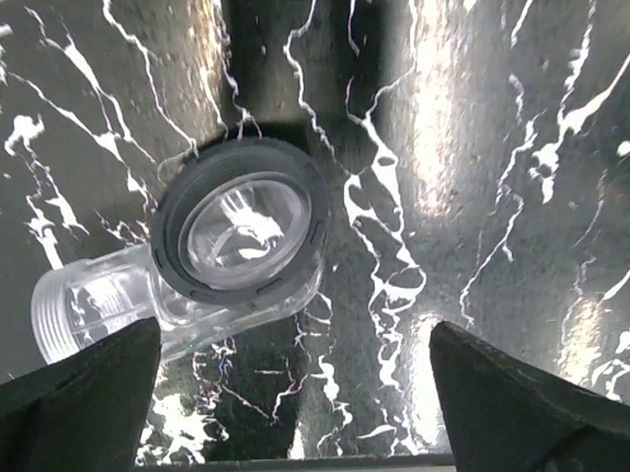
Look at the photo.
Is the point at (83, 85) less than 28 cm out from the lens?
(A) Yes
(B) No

(A)

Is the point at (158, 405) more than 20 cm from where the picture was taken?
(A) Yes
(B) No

(A)

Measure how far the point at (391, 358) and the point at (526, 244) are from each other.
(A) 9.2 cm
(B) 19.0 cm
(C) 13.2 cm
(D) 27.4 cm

(A)

